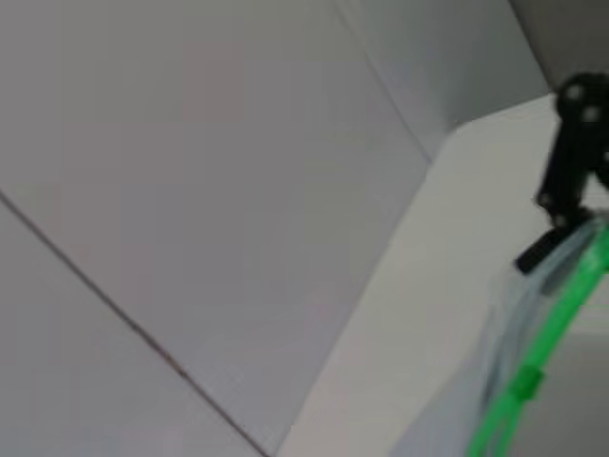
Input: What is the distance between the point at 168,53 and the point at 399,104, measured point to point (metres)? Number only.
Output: 0.309
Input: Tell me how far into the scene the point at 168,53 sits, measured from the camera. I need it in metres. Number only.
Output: 0.460
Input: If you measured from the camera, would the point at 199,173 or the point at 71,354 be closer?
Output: point at 71,354
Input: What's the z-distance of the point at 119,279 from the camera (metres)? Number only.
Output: 0.407
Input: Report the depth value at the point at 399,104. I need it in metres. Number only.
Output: 0.678
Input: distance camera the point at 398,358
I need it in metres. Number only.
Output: 0.500
